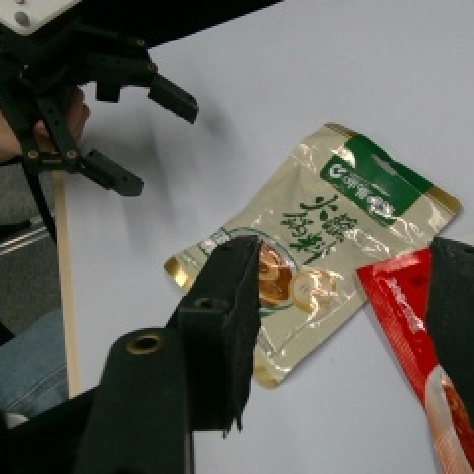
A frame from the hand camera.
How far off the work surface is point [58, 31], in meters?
about 0.125m

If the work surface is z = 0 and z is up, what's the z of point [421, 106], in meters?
about 0.000m

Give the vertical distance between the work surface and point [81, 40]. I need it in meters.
about 0.106m

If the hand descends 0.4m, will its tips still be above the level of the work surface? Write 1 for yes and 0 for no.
0

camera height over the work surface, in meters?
about 0.259m

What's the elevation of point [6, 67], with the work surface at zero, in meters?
about 0.121m

